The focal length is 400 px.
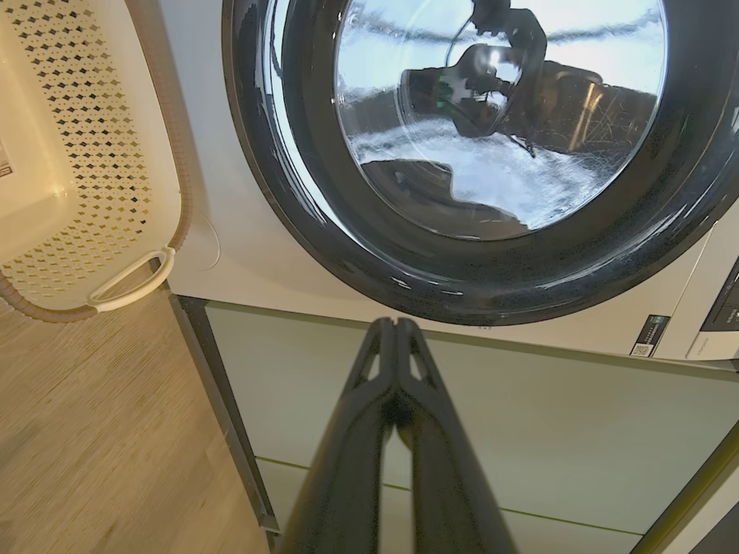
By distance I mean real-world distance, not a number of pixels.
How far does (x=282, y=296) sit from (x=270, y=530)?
87.6 centimetres

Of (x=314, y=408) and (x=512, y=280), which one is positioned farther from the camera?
(x=314, y=408)

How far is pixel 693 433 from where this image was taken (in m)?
0.495

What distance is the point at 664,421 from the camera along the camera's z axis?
1.632 feet

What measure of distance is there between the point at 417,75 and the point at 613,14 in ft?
0.574

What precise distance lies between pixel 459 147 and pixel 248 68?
217 millimetres

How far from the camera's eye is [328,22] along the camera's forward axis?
375 millimetres

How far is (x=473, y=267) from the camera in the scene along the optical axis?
43.1 cm

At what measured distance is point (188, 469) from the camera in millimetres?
774

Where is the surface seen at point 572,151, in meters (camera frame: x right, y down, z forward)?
(0.198, -0.123, 0.376)

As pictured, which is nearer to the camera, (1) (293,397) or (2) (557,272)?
(2) (557,272)

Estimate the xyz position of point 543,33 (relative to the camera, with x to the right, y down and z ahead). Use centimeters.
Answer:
(15.4, -21.6, 33.8)

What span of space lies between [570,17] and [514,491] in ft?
2.288

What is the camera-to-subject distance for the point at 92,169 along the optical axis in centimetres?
46.6

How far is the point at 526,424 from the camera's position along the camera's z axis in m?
0.577

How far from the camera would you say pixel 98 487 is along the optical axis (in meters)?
0.574

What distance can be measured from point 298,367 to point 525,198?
427 millimetres

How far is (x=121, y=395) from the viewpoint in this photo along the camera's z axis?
0.597m

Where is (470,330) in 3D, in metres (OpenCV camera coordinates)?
(0.130, 0.069, 0.507)

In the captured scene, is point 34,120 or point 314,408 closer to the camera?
point 34,120

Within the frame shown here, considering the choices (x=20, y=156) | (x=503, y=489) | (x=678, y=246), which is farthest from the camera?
(x=503, y=489)

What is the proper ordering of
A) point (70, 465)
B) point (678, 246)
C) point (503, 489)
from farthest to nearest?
point (503, 489), point (70, 465), point (678, 246)

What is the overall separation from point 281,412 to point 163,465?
0.212m
